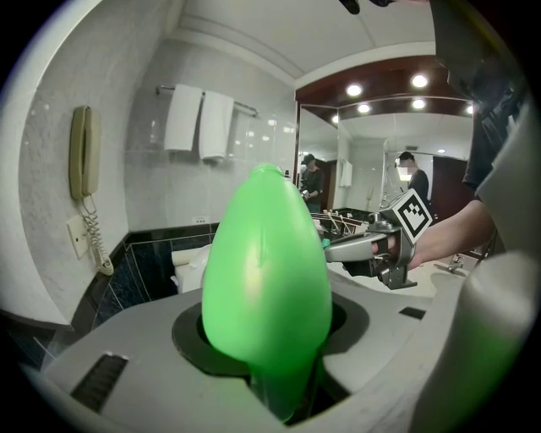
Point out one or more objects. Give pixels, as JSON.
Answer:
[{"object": "bottle", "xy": [266, 271]}]

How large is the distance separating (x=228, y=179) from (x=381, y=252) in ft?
2.581

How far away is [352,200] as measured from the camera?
2.012 metres

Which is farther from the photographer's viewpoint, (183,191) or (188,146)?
(183,191)

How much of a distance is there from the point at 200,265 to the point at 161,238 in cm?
30.2

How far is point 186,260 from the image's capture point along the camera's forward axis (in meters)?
0.617

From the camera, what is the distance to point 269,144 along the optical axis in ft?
2.896

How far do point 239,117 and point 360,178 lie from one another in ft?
6.983

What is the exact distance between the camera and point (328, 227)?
1.061 metres

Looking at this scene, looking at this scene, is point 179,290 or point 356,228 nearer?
point 179,290

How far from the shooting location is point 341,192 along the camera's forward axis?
74.77 inches

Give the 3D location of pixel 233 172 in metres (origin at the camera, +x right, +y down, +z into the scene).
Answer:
(-0.218, -0.259, 0.771)

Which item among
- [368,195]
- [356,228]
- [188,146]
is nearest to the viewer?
[188,146]

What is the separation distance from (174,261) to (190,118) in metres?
0.741

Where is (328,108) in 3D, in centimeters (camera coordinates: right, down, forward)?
(56.9, -99.7, 93.7)

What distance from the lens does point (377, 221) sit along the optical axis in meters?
0.188

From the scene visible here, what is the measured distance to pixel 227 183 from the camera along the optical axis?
76.3 cm

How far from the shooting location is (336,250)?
0.558 ft
